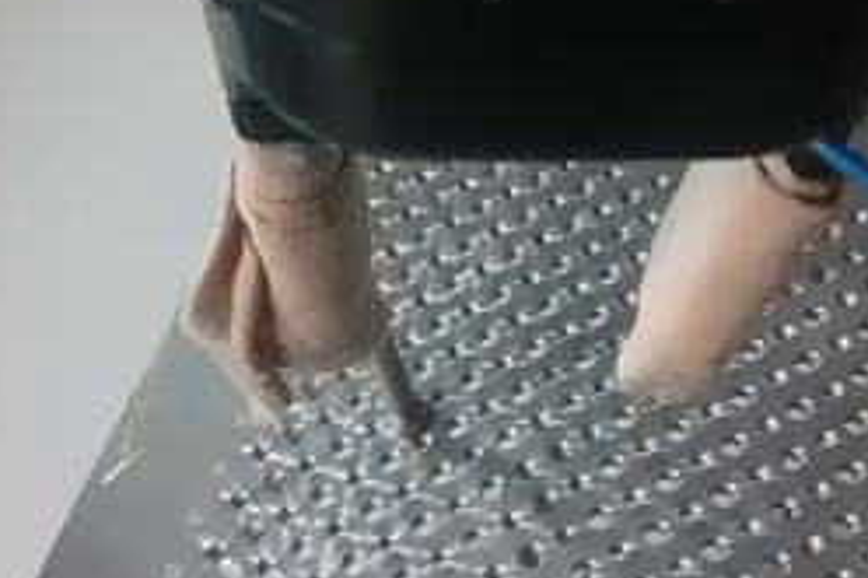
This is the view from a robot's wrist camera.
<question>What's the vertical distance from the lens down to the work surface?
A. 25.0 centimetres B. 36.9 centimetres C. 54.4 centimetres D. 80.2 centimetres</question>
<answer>B.</answer>
